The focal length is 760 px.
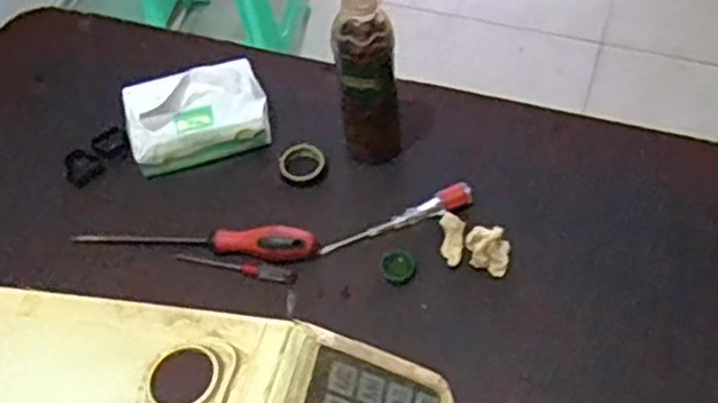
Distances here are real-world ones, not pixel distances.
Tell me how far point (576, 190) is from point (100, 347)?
0.53 m

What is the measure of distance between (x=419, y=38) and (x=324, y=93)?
3.987 ft

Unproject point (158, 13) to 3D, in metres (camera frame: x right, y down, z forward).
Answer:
(-0.522, -0.493, 2.011)

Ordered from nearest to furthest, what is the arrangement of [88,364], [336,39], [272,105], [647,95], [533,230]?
[88,364] → [336,39] → [533,230] → [272,105] → [647,95]

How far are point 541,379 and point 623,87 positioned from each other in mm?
1392

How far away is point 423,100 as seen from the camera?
841mm

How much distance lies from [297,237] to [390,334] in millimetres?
130

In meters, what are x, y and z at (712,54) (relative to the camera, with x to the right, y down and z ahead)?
(0.899, -0.374, 1.922)

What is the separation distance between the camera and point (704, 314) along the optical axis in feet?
2.31

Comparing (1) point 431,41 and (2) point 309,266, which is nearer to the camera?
(2) point 309,266

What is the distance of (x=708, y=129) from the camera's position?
1847 mm

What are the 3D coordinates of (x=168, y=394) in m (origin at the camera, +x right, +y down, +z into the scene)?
(-0.093, 0.094, 0.373)

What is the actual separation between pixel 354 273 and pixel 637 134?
346mm

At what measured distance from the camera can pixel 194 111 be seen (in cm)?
80.1

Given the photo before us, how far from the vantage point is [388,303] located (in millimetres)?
717

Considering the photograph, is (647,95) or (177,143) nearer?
(177,143)

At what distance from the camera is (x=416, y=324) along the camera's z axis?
70.7 cm

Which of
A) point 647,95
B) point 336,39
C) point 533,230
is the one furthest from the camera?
point 647,95

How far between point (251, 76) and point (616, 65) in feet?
4.29

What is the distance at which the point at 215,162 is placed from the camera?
0.83 m

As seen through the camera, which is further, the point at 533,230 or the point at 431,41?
the point at 431,41

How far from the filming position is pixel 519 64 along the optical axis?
198.0cm

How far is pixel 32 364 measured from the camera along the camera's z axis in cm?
40.0
